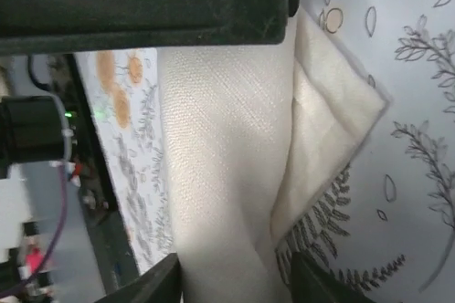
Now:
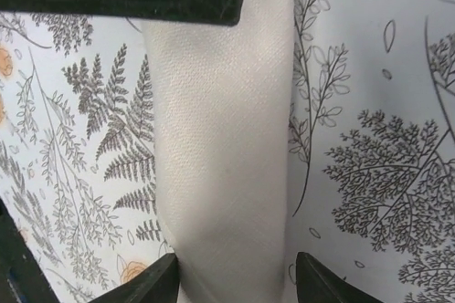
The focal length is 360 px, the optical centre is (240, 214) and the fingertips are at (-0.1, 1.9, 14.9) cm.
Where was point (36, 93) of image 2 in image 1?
[156, 102]
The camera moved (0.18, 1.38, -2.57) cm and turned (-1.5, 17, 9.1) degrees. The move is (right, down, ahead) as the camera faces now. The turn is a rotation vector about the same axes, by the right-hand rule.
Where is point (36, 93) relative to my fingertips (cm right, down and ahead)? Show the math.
Match in image 1: (156, 102)
Lens distortion: small, but the parallax is too slight for a reliable depth
Estimated depth ≈ 22.1 cm
Right of the camera ≈ -12.7 cm
Down from the camera ≈ -7.6 cm
Offset = (right, down, depth) − fingertips = (-12.7, -7.6, 22.1) − (-0.1, 1.9, 14.9) = (-12.6, -9.5, 7.2) cm
Is that point where the fingertips would close? no
